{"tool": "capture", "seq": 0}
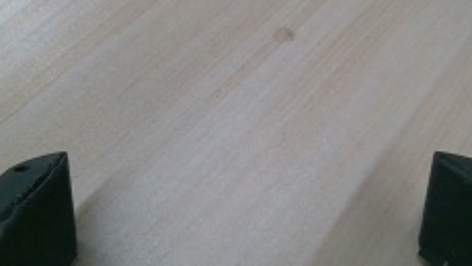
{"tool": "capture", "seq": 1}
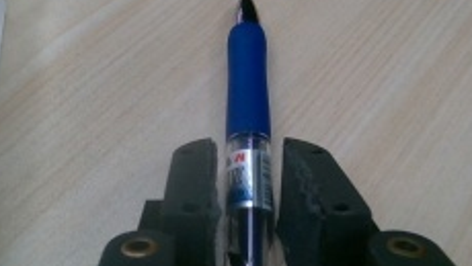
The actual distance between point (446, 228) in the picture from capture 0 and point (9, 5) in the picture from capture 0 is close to 13.4 centimeters.
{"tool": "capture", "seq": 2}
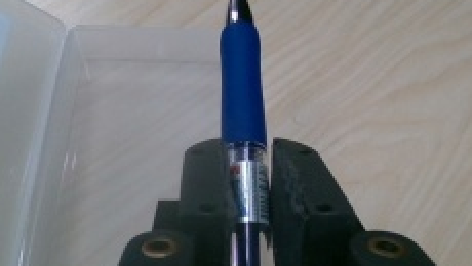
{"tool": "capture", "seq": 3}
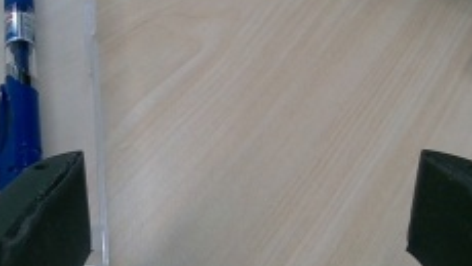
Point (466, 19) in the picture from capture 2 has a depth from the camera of 24.6 centimeters.
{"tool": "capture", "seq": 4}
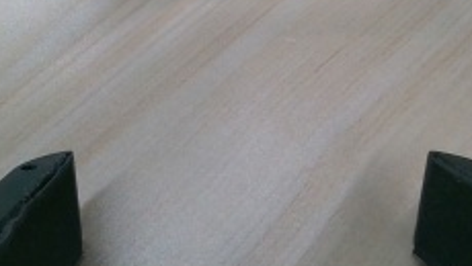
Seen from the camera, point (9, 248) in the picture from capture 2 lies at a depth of 14.0 centimeters.
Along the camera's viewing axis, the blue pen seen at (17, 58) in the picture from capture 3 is 16.4 centimeters out.
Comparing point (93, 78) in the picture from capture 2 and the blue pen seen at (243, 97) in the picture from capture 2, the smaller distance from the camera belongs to the blue pen seen at (243, 97) in the picture from capture 2.
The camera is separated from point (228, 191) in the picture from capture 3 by 16.6 centimeters.
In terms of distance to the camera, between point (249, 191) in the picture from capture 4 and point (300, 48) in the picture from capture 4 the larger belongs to point (300, 48) in the picture from capture 4.
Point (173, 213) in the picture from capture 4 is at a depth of 10.6 centimeters.
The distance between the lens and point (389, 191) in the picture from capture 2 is 18.4 centimeters.
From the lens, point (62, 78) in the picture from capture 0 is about 12.2 centimeters away.
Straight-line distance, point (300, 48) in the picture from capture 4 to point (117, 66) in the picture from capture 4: 5.4 centimeters.
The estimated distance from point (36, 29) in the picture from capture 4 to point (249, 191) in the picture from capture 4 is 8.3 centimeters.
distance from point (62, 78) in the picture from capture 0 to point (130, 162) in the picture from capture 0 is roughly 3.4 centimeters
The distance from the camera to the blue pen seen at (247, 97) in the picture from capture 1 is 10.7 centimeters.
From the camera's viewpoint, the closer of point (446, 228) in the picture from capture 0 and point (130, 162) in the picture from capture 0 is point (446, 228) in the picture from capture 0.
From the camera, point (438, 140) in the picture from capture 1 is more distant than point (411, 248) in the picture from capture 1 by 6.3 centimeters.
